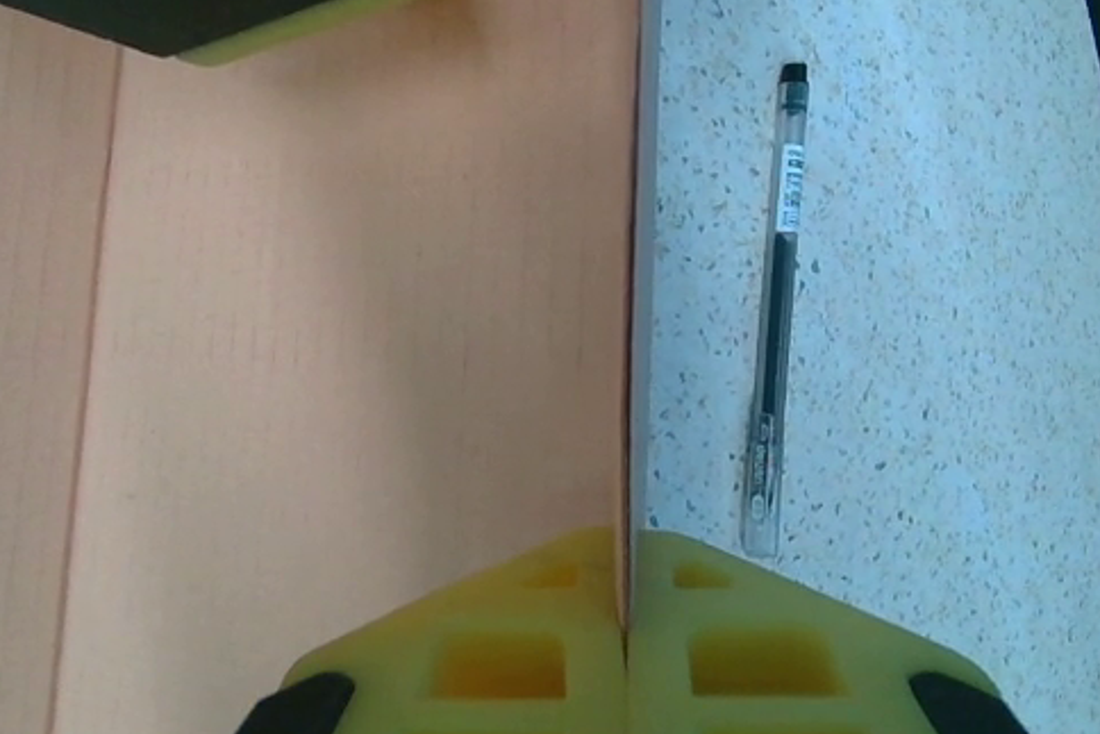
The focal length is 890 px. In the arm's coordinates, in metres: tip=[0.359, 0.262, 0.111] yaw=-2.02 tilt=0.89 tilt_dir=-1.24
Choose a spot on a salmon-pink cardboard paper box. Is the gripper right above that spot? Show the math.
Salmon-pink cardboard paper box: at (342, 330)
Where the gripper would land: (398, 511)
Offset right in the picture ~ -0.005 m
Offset up in the picture ~ 0.026 m
Picture right, in the arm's axes = (cos(yaw), sin(yaw)) = (cos(-2.02), sin(-2.02)) = (-0.434, -0.901)
Picture up, in the arm's axes = (-sin(yaw), cos(yaw)) = (0.901, -0.434)
Move = offset right * picture right + offset up * picture up = -0.005 * (-0.434, -0.901) + 0.026 * (0.901, -0.434) = (0.026, -0.007) m
New position = tip + move = (0.359, 0.262) + (0.026, -0.007) = (0.385, 0.255) m
Distance to move = sqrt(0.026**2 + (-0.007)**2) = 0.027 m
Lined up (within 0.02 m)? 0.027 >= 0.02, so no
